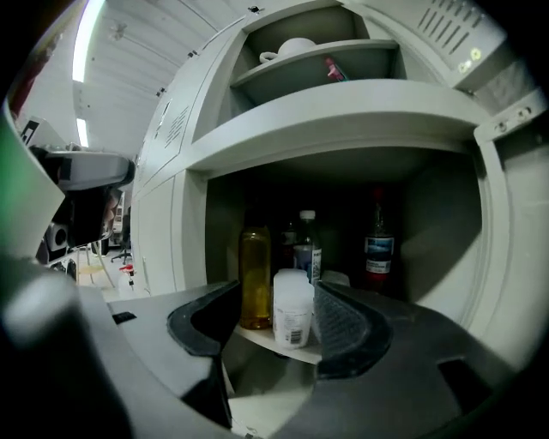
Input: Measure how far the small white bottle located at (x=293, y=310) and the red cap located at (x=377, y=194) are from each other. [mm]
Output: 269 mm
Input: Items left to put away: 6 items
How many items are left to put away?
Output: There are 6 items left to put away.
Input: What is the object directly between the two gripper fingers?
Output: A white plastic container
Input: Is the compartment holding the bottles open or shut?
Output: The compartment is open.
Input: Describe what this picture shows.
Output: A robot gripper reaches toward a white container in a pale cabinet that holds several bottles, with a cluttered room visible to the left.
Input: Order the red cap located at (x=377, y=194) and the small white bottle located at (x=293, y=310) by distance to the camera: which is closest?
Output: the small white bottle
